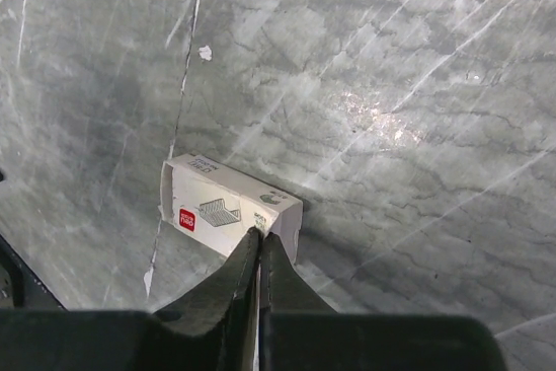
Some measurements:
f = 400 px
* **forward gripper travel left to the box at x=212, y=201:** 0.6in
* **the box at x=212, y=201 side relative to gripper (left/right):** left
